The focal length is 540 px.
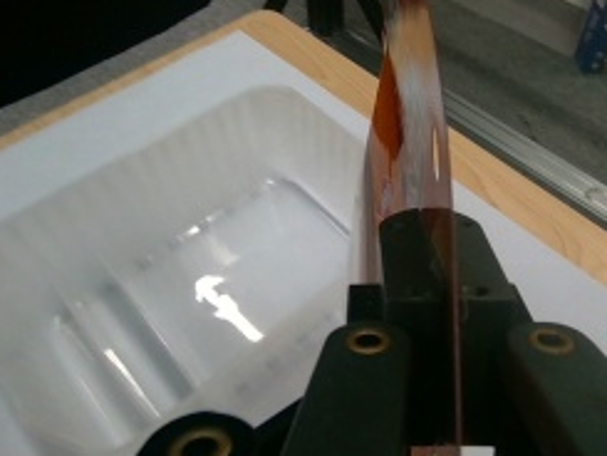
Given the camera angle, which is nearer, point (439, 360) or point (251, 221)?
point (439, 360)

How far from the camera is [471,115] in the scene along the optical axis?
4.469 feet

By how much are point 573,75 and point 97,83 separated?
1.298 meters

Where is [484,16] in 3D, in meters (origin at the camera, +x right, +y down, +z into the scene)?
(0.562, -0.659, 1.600)

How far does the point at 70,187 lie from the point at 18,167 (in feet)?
0.576

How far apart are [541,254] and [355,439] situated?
0.380 metres

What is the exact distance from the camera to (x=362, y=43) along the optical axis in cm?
154.6

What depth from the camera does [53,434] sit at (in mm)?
351

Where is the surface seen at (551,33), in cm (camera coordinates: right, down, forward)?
(74.9, -59.0, 153.2)

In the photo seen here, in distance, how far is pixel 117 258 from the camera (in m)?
0.397

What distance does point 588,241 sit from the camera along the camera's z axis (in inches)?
16.34

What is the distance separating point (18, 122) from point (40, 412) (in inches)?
50.56

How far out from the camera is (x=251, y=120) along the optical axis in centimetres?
40.4

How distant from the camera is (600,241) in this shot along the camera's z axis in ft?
1.358

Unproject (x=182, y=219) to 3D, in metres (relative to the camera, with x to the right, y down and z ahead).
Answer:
(-0.088, -0.007, 0.415)

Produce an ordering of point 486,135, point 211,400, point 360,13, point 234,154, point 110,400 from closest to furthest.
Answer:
point 211,400 → point 110,400 → point 234,154 → point 486,135 → point 360,13

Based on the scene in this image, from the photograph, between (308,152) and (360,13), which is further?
(360,13)

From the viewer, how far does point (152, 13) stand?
141.6cm

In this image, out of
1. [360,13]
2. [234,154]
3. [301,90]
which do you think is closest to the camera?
[234,154]

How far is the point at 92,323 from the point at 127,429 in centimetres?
8.2

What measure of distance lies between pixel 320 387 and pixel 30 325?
36.5 cm

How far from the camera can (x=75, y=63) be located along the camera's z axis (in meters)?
1.370

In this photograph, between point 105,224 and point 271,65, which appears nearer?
point 105,224
